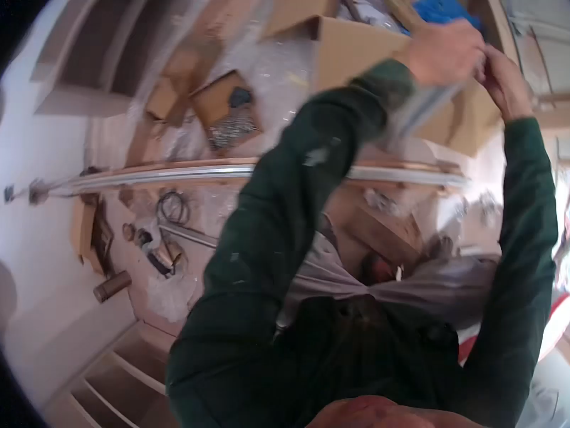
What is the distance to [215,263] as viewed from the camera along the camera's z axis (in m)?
0.206

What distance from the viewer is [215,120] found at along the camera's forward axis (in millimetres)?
636

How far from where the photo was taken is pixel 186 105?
22.83 inches

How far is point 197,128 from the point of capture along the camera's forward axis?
65.2cm

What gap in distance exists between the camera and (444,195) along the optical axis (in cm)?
53.7

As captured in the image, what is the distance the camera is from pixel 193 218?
2.476ft

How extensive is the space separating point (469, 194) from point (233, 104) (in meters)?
0.806

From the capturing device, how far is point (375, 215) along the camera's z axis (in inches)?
24.29

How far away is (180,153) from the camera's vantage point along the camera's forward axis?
670mm

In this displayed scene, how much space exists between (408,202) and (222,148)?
0.590 m

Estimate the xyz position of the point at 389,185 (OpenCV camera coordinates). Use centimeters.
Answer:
(28.5, -8.1, 55.3)

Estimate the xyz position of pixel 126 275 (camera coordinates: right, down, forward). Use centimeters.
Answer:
(-82.8, 30.6, 88.0)

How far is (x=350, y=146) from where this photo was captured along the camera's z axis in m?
0.238

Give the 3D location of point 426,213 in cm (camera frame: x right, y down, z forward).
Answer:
(42.3, -0.3, 56.1)

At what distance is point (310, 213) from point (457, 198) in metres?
0.579
